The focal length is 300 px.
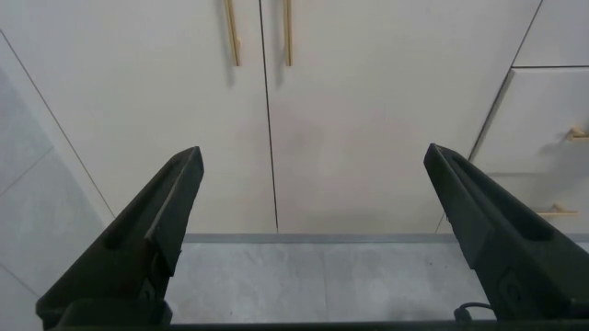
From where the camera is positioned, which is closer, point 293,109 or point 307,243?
point 293,109

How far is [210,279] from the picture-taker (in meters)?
0.77

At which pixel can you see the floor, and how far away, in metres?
(304, 281), 0.768 metres

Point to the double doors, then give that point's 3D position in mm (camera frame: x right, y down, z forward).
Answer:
(368, 119), at (141, -89, 545)

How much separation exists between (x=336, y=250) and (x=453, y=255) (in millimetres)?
325

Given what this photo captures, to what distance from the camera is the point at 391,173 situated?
62.7cm

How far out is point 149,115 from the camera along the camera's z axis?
0.53 meters

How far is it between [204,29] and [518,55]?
0.49 metres

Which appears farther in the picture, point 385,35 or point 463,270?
point 463,270

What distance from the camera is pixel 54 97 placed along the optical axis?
51.1 cm

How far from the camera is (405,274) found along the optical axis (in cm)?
77.5

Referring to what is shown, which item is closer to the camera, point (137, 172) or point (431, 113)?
point (431, 113)

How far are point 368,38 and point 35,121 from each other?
0.60 metres

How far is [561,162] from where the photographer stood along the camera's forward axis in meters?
0.62

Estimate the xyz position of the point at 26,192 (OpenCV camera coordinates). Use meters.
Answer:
(-0.468, 0.043, 0.530)

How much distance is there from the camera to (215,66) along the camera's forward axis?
479 mm

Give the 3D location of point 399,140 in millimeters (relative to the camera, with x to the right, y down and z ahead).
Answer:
(208, -55, 574)

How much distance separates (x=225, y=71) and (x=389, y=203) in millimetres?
454

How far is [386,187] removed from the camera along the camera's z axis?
25.69 inches
